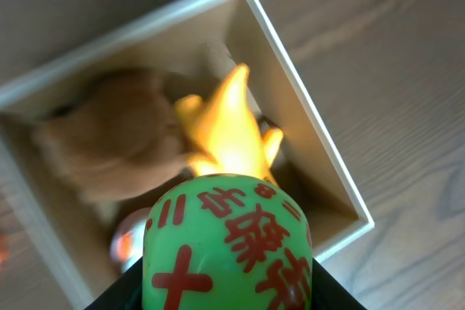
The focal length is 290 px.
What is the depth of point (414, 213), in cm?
30.9
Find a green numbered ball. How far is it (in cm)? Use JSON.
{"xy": [229, 246], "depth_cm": 6.3}
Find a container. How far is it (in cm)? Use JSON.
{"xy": [196, 36], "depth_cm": 22.4}
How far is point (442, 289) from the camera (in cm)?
31.4
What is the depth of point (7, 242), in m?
0.26
